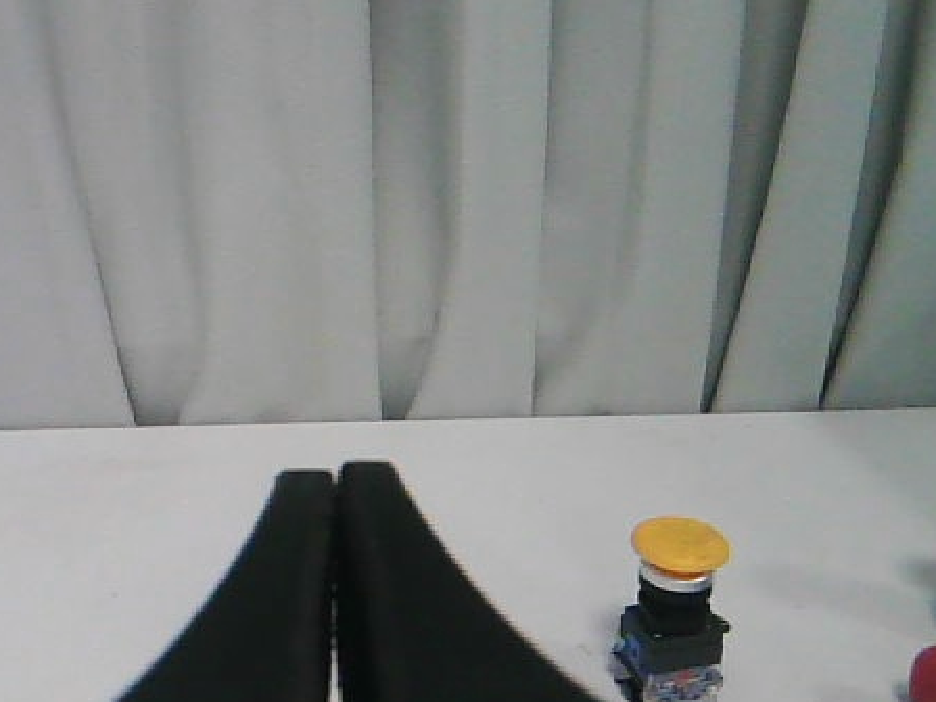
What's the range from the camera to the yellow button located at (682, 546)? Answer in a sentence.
From the lens, the yellow button located at (682, 546) is about 41.9 centimeters away.

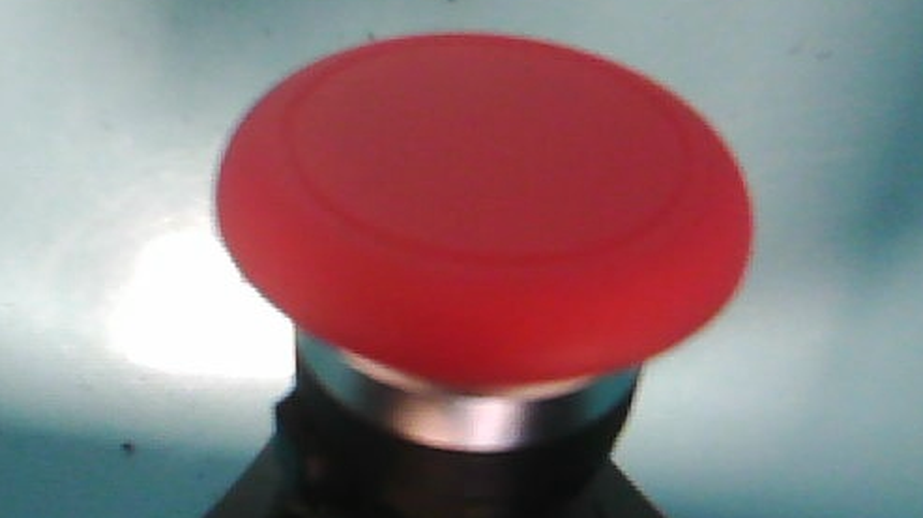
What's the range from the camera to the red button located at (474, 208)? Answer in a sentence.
From the lens, the red button located at (474, 208) is about 7.1 centimeters away.

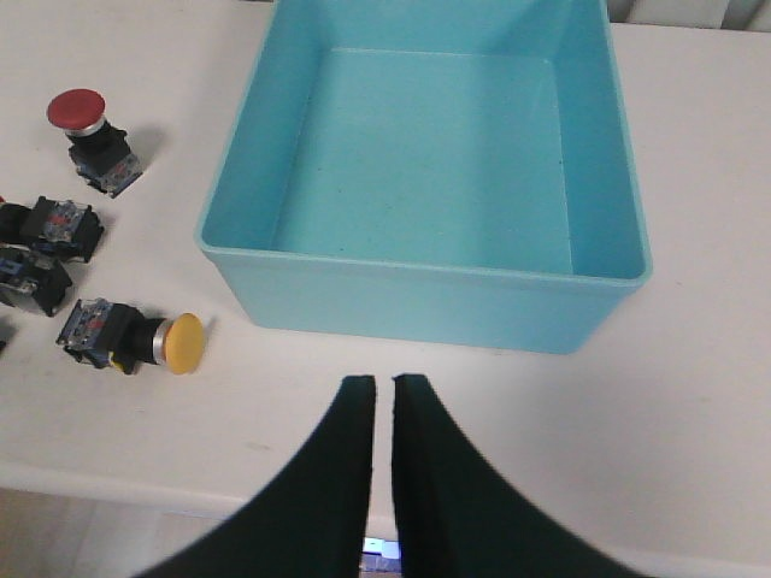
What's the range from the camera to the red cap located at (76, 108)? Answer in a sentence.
From the lens, the red cap located at (76, 108) is about 41.4 centimeters away.

